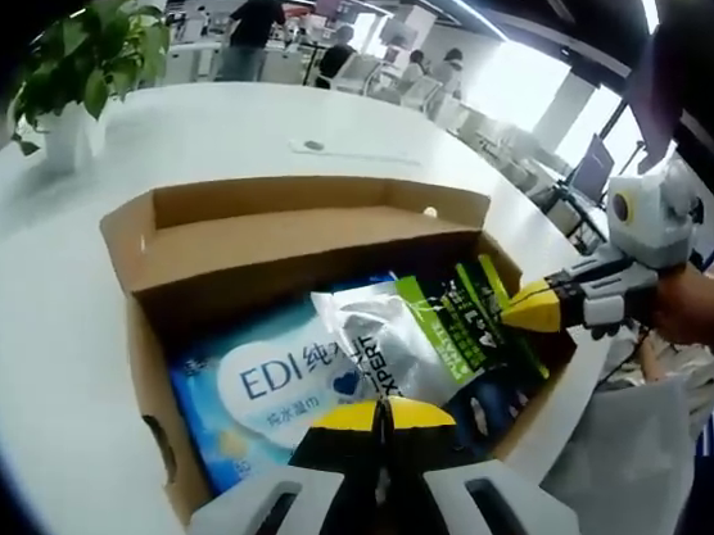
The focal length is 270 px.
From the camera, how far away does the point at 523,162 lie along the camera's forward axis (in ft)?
7.00

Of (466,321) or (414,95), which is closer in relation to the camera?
(466,321)

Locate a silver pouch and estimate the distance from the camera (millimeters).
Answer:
(375, 345), 130 millimeters

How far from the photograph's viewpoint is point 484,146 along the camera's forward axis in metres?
4.00

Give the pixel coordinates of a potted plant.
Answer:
(87, 63)

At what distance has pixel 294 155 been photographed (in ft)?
1.39

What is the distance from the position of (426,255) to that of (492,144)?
479.2cm

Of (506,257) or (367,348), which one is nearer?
(367,348)

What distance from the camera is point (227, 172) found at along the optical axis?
0.34m

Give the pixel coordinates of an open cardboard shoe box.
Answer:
[253,243]

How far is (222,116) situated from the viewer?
476 mm

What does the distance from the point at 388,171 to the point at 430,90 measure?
9.932 ft

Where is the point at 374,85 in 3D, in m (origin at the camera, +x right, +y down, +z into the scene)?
(0.153, -2.247, 2.796)

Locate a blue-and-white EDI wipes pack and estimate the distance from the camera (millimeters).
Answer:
(266, 384), 145 millimeters

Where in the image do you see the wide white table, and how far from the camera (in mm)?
[285, 122], 524 mm

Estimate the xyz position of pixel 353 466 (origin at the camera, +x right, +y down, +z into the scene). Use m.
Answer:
(-0.002, 0.055, 0.061)

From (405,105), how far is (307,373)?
3232 millimetres

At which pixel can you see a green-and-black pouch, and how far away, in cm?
[471,327], 16.6 cm

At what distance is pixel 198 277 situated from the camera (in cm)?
12.4

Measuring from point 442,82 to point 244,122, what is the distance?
3.31m

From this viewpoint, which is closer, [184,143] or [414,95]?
[184,143]

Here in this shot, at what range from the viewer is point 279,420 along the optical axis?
0.13m

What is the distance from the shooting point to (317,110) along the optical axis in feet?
2.10
